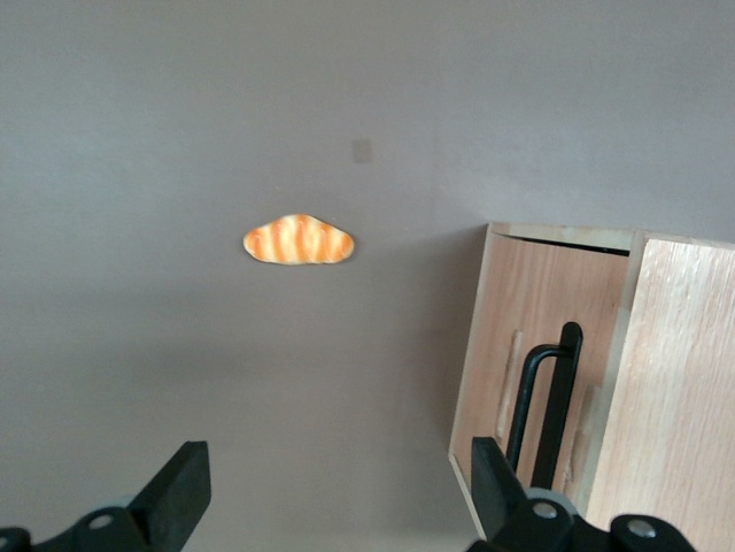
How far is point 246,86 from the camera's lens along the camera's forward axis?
0.557 metres

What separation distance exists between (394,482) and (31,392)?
0.516m

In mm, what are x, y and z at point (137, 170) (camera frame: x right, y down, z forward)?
(-299, -143, 566)

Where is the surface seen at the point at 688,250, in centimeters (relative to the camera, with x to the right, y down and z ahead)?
(19.6, -2.0, 27.3)

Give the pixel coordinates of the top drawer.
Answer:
[538,345]

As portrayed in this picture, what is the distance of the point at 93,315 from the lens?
59.0cm

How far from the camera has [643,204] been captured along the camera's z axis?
0.601m

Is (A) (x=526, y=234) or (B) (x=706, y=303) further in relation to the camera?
(A) (x=526, y=234)

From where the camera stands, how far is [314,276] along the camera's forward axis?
0.595 metres

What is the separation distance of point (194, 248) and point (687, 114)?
2.213 ft

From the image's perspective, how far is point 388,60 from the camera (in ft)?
1.839

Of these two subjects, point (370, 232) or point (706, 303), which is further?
point (370, 232)

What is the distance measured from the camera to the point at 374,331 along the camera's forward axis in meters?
0.609

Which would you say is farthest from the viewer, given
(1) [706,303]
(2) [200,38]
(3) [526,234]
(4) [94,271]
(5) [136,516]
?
(4) [94,271]

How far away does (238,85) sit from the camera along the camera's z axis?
557mm

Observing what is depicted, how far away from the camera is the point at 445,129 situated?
1.889 feet

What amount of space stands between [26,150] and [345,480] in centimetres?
60.5

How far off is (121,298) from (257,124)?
0.291 meters
